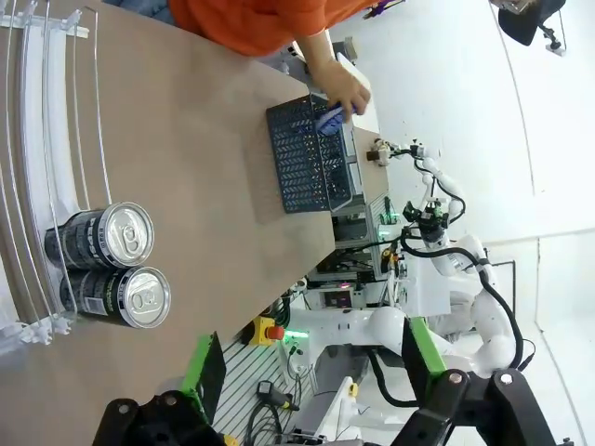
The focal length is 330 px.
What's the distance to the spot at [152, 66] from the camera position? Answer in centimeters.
Around 46.1 centimeters
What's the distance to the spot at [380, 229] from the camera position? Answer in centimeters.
Around 283.2 centimeters
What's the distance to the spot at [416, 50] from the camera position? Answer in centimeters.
Around 358.6 centimeters
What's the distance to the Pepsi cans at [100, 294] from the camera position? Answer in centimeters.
Around 26.1 centimeters
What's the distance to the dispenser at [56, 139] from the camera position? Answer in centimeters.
Around 30.9 centimeters
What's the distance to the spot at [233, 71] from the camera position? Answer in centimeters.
Around 68.3 centimeters
